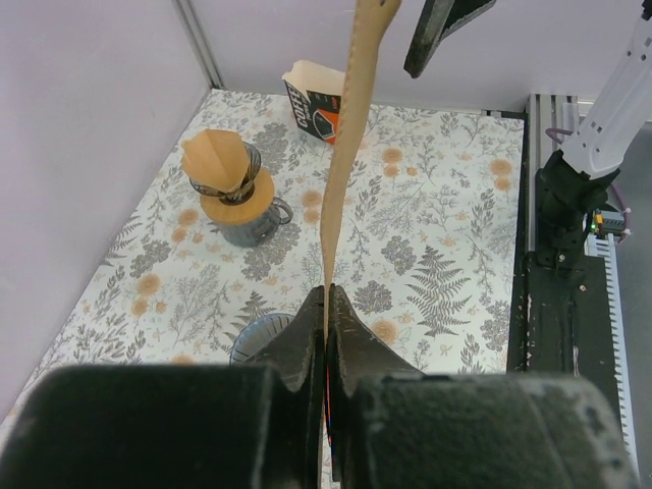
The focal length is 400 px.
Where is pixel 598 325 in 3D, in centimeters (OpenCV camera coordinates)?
(38.3, 11.5, 56.8)

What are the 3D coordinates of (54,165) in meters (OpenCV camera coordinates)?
(-0.435, -0.125, 0.618)

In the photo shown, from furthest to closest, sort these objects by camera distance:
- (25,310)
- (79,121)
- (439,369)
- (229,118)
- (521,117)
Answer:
(229,118), (521,117), (79,121), (25,310), (439,369)

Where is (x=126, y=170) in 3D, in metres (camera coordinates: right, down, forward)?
(-0.396, -0.145, 0.765)

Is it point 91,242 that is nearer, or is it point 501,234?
point 501,234

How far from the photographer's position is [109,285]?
70.2 centimetres

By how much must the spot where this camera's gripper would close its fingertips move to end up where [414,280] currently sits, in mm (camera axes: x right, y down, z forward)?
(134, 37, 492)

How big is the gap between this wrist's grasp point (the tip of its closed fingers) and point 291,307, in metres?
0.50

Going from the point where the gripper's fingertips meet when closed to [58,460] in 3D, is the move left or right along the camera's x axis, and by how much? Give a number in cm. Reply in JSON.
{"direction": "left", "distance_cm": 1.8}

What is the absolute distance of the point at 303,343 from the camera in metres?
0.09

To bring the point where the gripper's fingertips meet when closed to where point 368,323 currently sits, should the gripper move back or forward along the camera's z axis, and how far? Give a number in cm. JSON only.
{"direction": "forward", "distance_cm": 46.5}

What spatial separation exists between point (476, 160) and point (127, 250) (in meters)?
0.67

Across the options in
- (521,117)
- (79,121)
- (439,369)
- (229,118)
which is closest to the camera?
(439,369)

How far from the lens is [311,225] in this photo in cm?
71.8

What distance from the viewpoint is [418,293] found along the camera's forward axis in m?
0.63

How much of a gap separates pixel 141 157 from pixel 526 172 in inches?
29.32

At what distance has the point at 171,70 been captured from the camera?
33.12 inches

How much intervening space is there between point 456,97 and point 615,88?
1.453 ft

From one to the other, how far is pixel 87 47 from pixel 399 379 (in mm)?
804

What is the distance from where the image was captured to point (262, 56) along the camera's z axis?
907mm

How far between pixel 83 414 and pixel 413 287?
625mm

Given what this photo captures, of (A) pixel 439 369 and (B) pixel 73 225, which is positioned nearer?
(A) pixel 439 369

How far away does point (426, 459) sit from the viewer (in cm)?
2.9

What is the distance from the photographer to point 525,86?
815mm

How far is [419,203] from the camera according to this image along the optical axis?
2.356ft

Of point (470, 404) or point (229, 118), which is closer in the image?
point (470, 404)

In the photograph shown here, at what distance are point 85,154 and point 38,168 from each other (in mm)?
88
